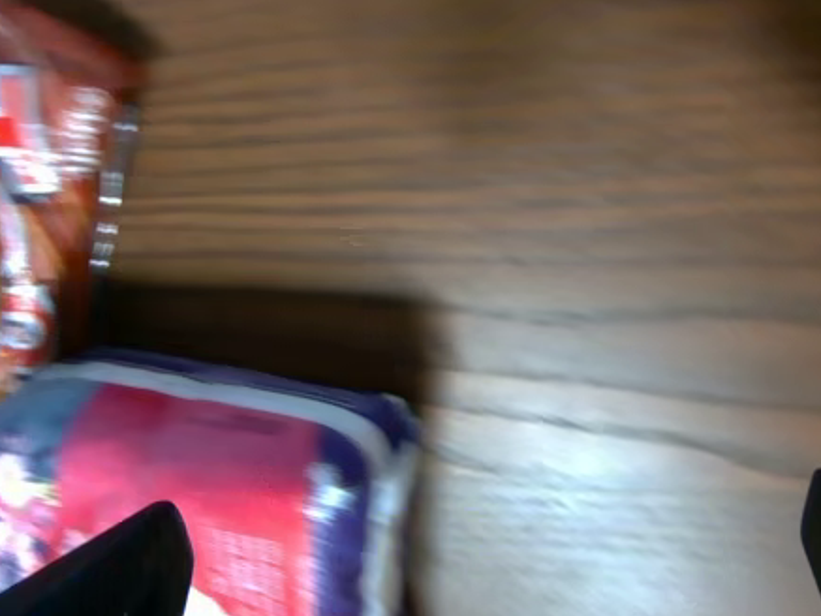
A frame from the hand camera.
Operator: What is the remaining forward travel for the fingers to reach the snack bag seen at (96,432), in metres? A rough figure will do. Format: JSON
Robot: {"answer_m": 0.06}
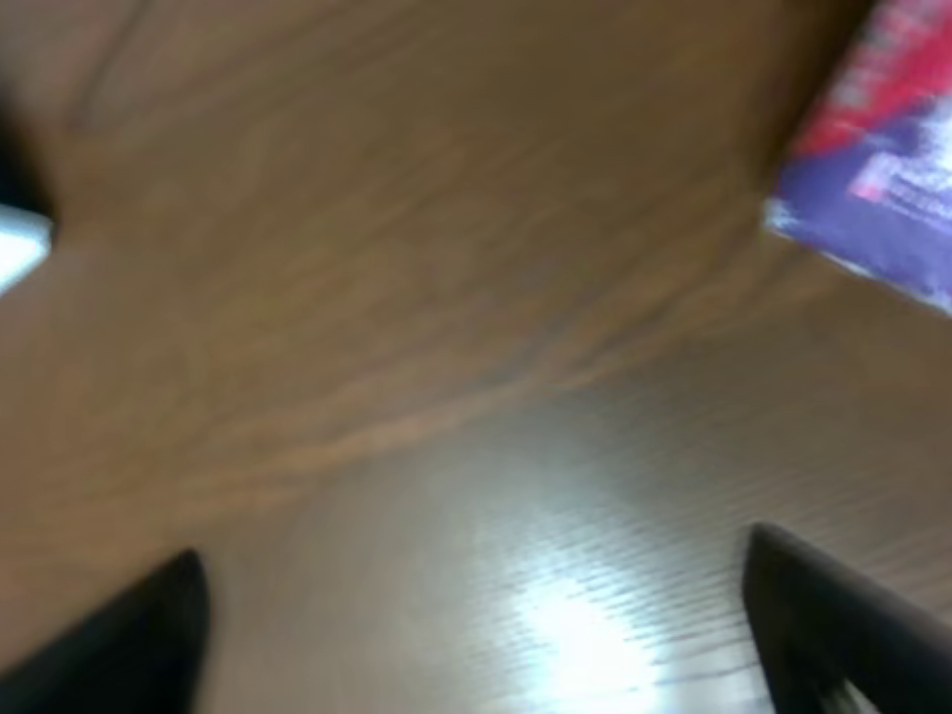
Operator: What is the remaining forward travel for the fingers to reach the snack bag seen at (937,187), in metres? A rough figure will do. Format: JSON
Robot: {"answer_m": 0.15}
